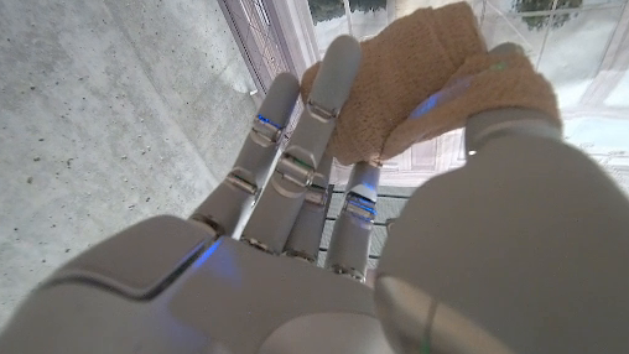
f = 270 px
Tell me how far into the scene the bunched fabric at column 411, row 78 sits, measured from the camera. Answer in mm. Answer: I'd estimate 109 mm.
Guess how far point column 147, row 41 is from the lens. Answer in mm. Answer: About 583 mm.
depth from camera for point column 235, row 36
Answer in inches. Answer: The camera is 27.1 in from point column 235, row 36.
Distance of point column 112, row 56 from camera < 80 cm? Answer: Yes
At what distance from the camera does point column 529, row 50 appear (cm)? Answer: Close to 49.0 cm.
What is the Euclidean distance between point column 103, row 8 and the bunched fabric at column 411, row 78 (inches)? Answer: Approximately 24.1 in.
